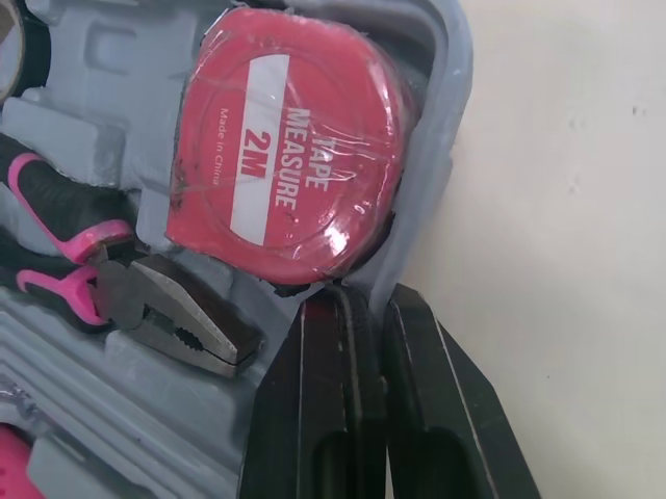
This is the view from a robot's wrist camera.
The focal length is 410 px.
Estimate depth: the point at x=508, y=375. ~103 millimetres
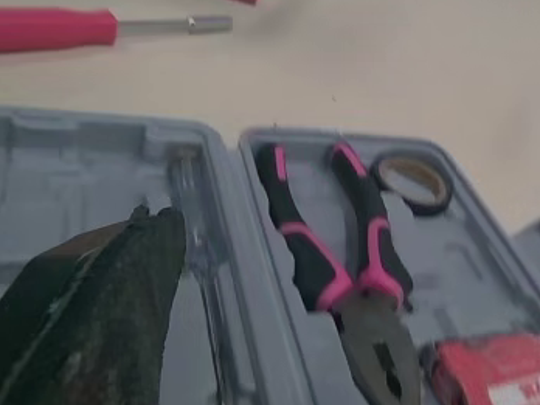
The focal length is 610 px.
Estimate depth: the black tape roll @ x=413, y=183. ~315 millimetres
